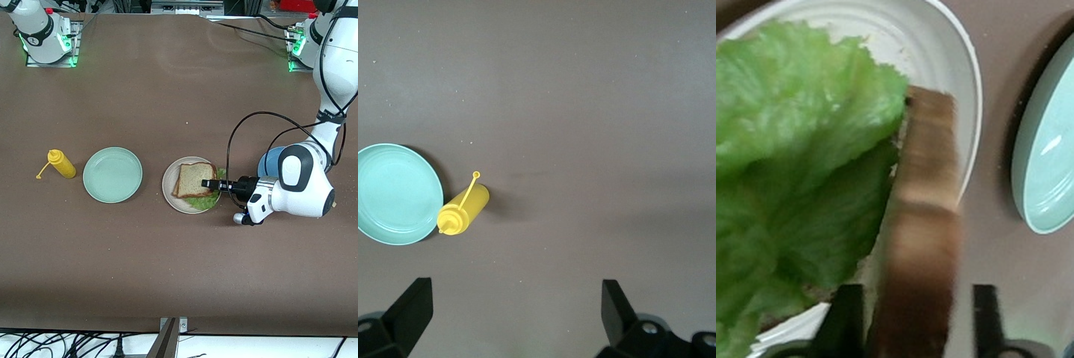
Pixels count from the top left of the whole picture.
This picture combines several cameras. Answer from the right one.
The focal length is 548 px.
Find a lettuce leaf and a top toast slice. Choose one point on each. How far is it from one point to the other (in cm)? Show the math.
Lettuce leaf: at (770, 165), depth: about 18.9 cm
Top toast slice: at (921, 257), depth: about 12.6 cm
Difference in the image plane: about 5.8 cm
Depth difference = 18.9 - 12.6 = 6.3 cm
Total distance = sqrt(difference in the image plane^2 + depth difference^2) = sqrt(5.8^2 + 6.3^2) = 8.6 cm
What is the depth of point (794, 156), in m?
0.195
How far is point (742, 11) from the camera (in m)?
0.202
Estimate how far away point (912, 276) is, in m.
0.122
